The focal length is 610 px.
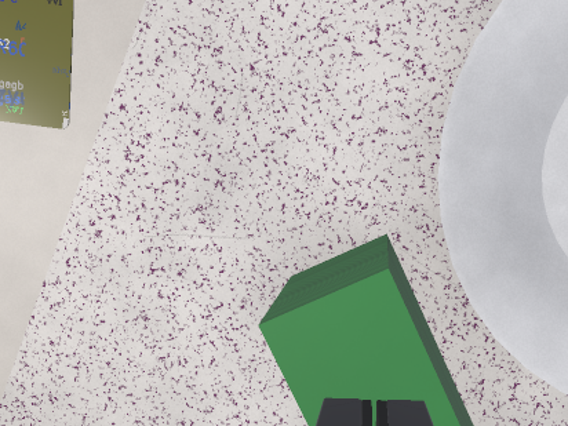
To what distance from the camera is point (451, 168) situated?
0.226 meters

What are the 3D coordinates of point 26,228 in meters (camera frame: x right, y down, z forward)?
(-0.110, 0.007, 0.277)

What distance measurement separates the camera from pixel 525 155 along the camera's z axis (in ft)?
0.763

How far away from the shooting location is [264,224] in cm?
26.0

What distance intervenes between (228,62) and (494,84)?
0.105 meters

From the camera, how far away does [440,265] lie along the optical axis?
0.820ft

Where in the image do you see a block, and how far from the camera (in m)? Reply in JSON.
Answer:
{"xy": [372, 356], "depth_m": 0.187}

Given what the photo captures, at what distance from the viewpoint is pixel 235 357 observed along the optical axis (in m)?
0.269

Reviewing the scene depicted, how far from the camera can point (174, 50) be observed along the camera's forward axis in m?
0.257

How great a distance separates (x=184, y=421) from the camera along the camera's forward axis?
0.276 metres

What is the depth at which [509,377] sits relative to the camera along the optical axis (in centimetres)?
25.1

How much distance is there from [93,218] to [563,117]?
19.7cm

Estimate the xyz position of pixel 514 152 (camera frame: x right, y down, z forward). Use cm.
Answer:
(8.9, -2.3, 23.1)

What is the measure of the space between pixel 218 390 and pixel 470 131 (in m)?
0.154

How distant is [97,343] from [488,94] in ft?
0.641
